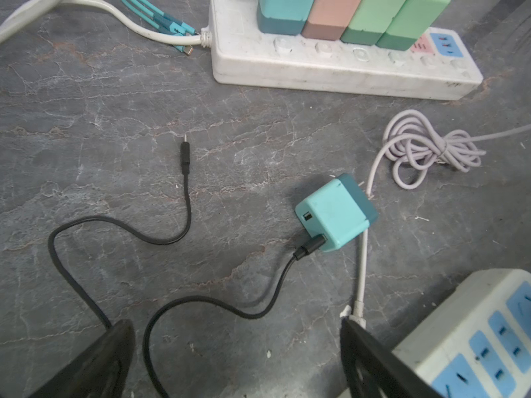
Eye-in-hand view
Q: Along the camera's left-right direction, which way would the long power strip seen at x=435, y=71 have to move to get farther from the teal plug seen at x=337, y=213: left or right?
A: right
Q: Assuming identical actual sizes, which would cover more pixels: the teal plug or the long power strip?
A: the teal plug
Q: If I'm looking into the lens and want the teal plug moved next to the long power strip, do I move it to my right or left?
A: left
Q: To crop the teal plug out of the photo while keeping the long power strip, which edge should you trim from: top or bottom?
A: bottom
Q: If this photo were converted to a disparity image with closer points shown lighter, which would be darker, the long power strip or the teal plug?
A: the long power strip
